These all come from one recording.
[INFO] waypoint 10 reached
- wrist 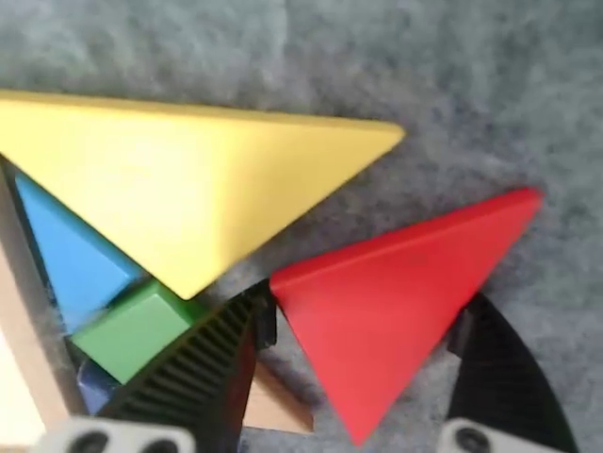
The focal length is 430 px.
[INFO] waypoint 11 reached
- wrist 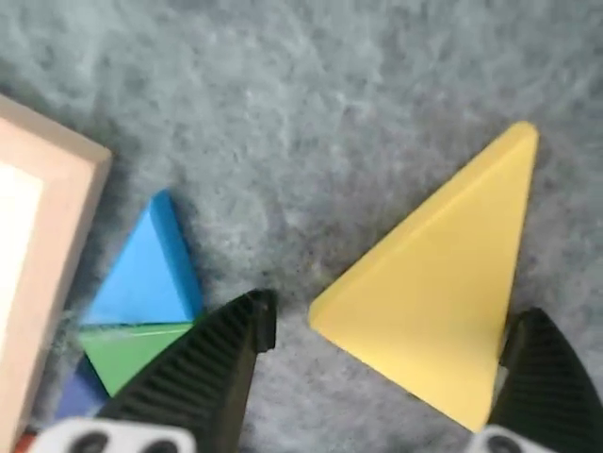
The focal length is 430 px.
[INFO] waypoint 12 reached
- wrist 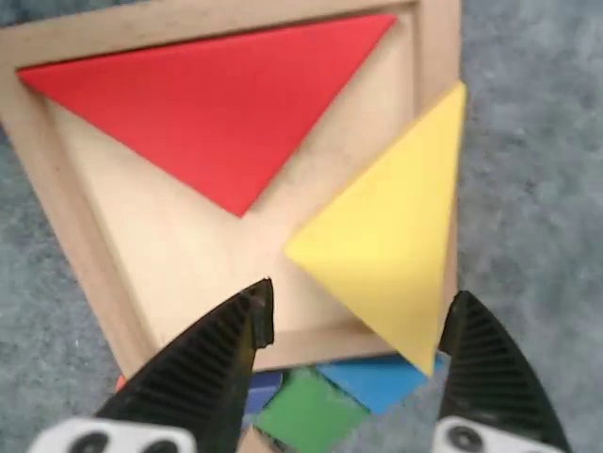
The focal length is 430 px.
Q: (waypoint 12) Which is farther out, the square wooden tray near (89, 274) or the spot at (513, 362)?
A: The square wooden tray near (89, 274) is deeper.
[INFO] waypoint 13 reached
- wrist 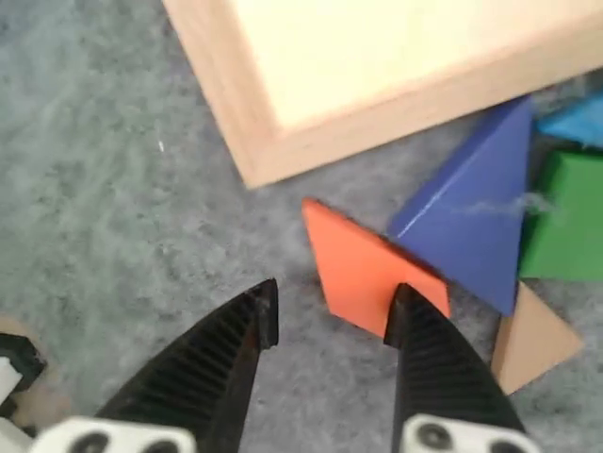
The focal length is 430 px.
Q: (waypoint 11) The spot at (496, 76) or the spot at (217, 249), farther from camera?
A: That would be the spot at (217, 249).
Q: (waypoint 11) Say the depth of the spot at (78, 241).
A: It's about 104 millimetres away.
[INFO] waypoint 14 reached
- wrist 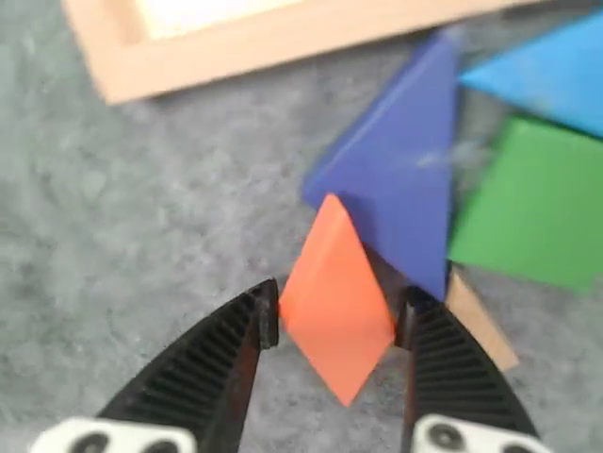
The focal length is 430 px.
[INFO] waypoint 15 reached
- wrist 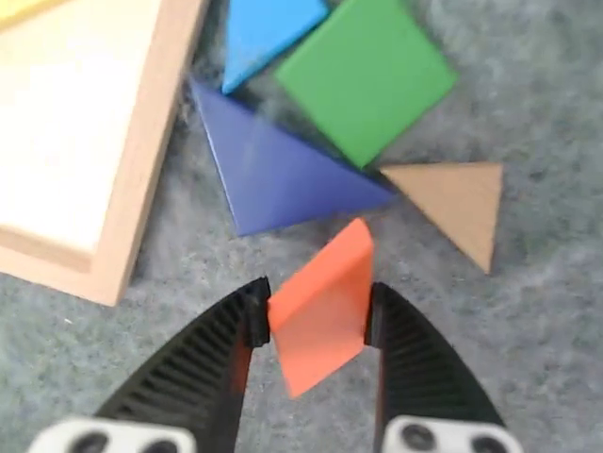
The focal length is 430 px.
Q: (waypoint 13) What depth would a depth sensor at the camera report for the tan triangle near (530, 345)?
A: 130 millimetres.
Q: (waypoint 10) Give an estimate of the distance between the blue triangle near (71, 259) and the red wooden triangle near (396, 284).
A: Around 80 millimetres, point to point.
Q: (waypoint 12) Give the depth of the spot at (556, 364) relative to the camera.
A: Looks like 175 millimetres.
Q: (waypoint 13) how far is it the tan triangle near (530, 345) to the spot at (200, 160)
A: Just about 111 millimetres.
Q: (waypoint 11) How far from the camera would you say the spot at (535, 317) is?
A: I'd estimate 102 millimetres.
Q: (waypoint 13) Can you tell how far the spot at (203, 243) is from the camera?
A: I'd estimate 123 millimetres.
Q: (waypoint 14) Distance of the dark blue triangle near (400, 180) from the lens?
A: Around 97 millimetres.
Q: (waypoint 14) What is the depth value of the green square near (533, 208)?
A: About 95 millimetres.
